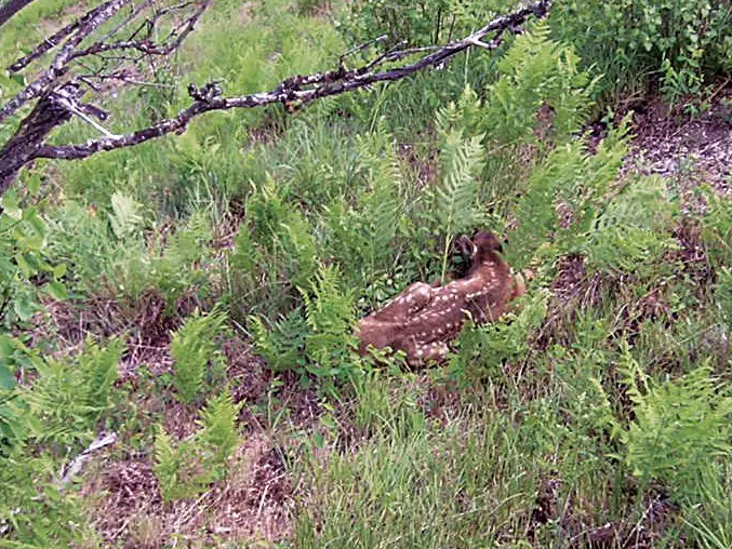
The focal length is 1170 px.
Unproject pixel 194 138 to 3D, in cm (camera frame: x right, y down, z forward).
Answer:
(-82, -65, 571)

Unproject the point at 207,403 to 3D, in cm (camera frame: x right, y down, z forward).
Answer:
(-51, 42, 381)

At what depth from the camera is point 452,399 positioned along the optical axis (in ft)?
12.3

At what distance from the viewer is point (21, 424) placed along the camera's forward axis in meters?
2.95

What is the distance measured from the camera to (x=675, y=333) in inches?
150

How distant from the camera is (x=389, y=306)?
13.5 feet

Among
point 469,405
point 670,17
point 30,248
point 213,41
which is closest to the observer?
point 30,248

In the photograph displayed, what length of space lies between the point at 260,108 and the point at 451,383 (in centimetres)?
280

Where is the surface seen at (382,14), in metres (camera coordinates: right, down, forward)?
(0.09, -1.41, 6.38)

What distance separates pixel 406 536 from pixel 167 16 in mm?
6937

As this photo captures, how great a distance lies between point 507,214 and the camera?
15.6 ft

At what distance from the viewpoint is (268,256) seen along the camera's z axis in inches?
180

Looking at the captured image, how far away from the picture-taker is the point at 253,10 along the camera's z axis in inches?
374

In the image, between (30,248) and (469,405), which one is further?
(469,405)

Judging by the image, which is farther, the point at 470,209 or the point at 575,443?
the point at 470,209

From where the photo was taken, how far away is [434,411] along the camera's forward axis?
147 inches

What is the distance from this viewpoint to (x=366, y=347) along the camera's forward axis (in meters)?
3.95

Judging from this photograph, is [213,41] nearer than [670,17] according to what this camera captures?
No

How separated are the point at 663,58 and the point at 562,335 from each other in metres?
2.19

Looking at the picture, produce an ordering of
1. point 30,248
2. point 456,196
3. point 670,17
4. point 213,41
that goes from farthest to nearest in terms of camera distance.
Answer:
point 213,41 > point 670,17 > point 456,196 > point 30,248

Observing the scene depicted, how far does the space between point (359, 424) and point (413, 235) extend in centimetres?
111

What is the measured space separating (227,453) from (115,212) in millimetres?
1914

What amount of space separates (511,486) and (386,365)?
2.82ft
